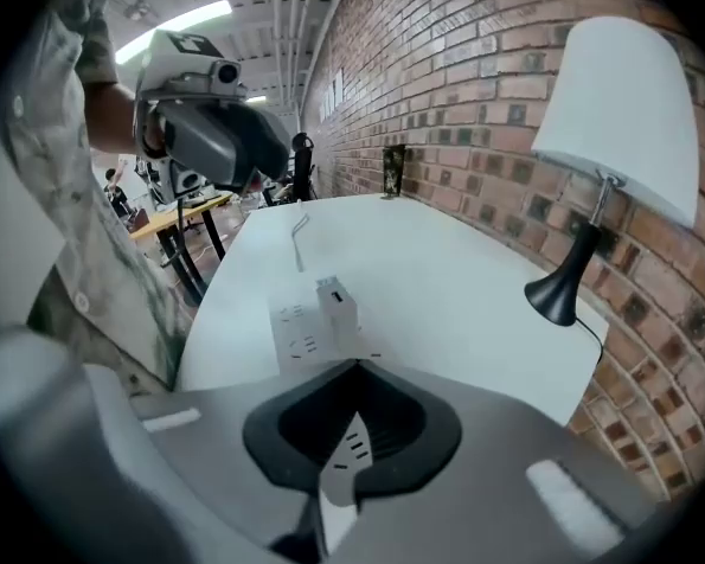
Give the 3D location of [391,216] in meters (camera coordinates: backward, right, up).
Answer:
(-0.455, 0.105, 0.177)

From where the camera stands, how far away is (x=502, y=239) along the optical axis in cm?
32.4

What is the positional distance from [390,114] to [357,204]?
454 mm

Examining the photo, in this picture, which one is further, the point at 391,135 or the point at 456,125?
the point at 391,135

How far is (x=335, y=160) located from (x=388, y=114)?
1.07 metres

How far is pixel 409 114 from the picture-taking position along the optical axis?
0.46 m

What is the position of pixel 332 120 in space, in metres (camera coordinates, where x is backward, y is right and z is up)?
(-1.297, -0.198, 1.491)

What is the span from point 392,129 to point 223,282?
793 mm

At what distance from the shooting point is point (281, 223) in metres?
0.45

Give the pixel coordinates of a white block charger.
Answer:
(334, 305)

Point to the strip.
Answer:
(297,331)

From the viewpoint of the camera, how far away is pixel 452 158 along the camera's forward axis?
1.263ft

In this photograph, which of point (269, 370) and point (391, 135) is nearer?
point (269, 370)

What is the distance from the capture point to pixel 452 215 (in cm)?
45.2

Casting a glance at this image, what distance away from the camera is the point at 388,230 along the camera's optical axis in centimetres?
38.3

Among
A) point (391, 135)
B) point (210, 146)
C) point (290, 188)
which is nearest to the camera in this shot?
point (210, 146)

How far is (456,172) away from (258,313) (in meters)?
0.55

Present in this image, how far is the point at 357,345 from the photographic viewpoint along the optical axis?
6.80 inches

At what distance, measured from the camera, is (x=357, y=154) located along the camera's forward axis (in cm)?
98.8
